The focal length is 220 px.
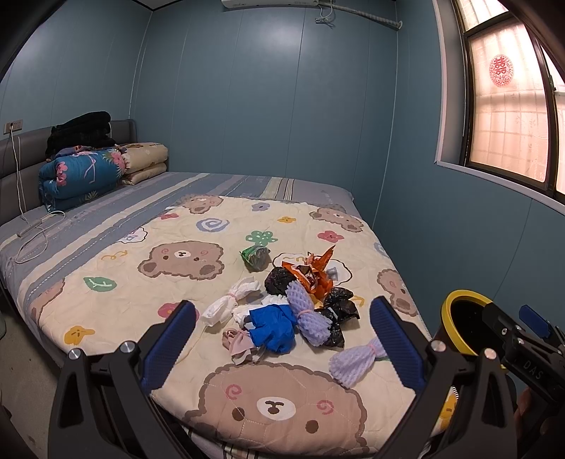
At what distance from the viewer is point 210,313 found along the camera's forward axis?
0.331 meters

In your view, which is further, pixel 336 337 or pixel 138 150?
pixel 138 150

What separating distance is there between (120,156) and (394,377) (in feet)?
5.984

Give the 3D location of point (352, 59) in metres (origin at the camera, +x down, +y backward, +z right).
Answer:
(-1.540, -1.299, 0.604)

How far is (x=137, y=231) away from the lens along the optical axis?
62.3 cm

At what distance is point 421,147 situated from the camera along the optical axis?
103.1 centimetres

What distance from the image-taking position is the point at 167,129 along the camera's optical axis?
1.765 m

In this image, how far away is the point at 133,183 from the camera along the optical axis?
1386mm

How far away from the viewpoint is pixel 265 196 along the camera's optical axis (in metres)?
1.263

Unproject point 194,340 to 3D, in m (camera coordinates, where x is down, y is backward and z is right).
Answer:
(0.164, -0.307, -0.144)

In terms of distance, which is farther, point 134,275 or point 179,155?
point 179,155

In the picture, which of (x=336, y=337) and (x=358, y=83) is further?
(x=358, y=83)

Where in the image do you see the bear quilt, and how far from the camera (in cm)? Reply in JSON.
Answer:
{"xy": [177, 282], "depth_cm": 44.5}

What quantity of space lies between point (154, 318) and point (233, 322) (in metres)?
0.150

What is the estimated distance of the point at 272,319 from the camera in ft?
1.056

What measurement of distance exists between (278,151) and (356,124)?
715 millimetres

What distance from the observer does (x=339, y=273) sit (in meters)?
0.521

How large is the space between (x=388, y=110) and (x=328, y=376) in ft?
6.391
